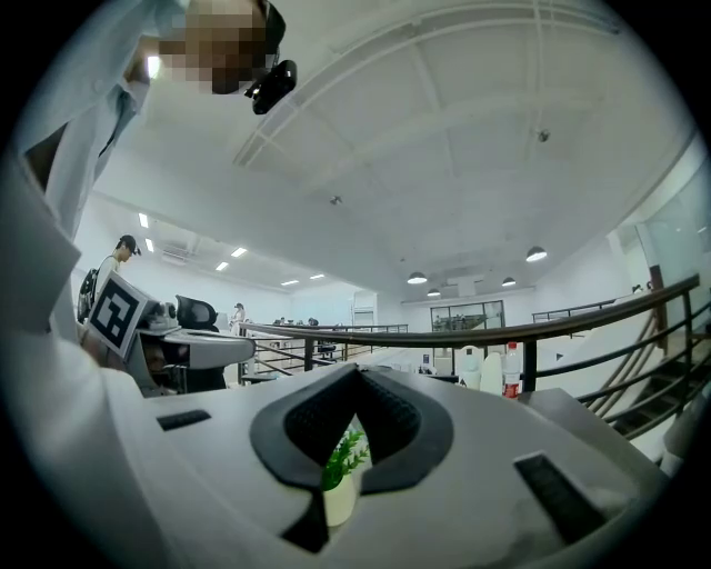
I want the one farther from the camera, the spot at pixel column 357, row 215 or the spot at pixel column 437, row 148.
spot at pixel column 357, row 215
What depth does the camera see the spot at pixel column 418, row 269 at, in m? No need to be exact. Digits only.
6.1
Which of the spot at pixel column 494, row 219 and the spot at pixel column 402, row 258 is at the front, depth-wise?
spot at pixel column 494, row 219
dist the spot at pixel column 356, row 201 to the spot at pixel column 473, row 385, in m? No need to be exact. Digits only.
3.6
